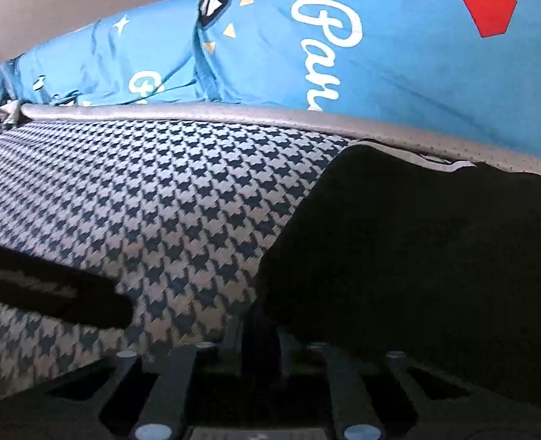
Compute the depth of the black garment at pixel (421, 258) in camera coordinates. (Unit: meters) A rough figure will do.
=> 0.17
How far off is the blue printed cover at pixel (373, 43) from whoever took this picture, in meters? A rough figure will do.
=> 0.33
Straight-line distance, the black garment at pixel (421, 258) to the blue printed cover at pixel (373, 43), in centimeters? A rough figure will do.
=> 25
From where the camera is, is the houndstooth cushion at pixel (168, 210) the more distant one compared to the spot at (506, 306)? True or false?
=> true
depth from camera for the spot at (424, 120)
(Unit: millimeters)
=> 327
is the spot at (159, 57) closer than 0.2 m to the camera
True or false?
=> false
